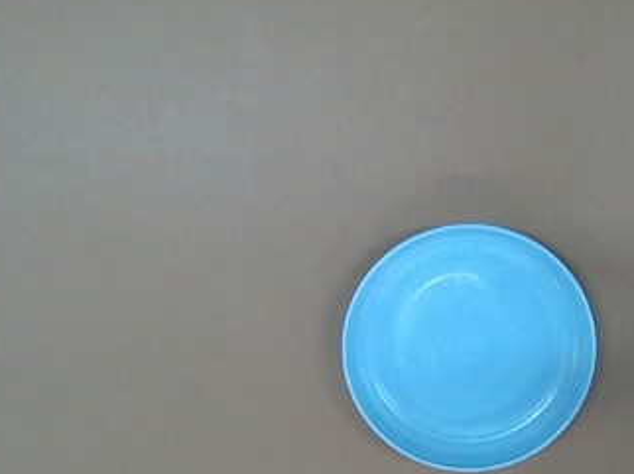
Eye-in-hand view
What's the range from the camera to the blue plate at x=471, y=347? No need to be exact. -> Approx. 0.62 m
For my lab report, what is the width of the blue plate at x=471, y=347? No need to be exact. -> Approx. 0.20 m
